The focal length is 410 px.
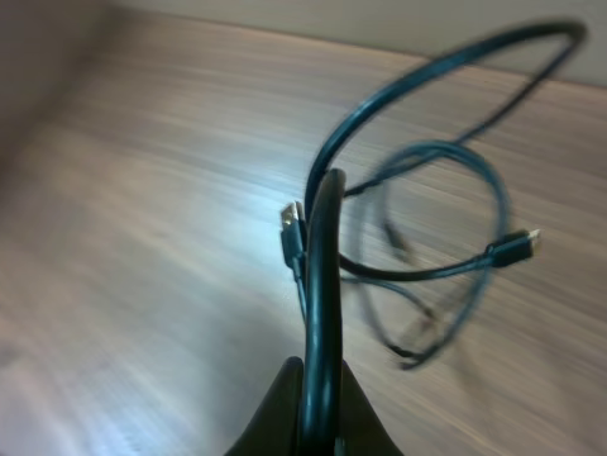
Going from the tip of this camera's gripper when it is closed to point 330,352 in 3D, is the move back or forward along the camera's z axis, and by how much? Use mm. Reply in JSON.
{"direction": "back", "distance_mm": 21}

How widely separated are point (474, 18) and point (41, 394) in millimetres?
716

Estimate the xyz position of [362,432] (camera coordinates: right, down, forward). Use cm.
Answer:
(0.9, 3.0, 6.1)

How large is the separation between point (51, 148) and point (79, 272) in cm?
28.4

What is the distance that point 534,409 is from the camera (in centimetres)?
34.7

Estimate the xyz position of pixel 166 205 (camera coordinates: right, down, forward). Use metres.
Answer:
(-0.197, -0.032, 0.600)

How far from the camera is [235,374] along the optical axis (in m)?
0.47

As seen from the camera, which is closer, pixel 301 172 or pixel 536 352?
pixel 536 352

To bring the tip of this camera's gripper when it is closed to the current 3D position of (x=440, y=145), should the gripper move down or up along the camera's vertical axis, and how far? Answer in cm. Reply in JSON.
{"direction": "up", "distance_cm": 13.0}

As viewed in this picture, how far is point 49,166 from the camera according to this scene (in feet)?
2.44

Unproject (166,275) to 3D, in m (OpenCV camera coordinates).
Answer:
(-0.182, 0.063, 0.554)

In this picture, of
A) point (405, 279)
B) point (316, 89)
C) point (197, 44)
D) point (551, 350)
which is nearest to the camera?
point (551, 350)

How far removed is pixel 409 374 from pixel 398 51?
403 millimetres

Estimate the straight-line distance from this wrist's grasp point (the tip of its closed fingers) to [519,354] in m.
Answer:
0.34

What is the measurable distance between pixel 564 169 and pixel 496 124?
0.09 m

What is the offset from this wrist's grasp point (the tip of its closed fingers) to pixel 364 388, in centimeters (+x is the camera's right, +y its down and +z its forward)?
(5.8, 12.5, 31.3)

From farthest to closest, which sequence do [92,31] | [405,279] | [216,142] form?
[92,31]
[216,142]
[405,279]

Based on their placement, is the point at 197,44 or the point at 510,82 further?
the point at 197,44

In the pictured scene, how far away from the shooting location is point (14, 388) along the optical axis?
589 millimetres

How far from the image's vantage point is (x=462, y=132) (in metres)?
0.46

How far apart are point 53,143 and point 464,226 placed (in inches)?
28.66

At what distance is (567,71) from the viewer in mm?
430

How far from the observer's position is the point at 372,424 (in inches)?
2.47

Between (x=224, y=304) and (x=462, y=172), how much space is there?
318 mm

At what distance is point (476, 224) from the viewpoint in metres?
0.42

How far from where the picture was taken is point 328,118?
1.784 feet
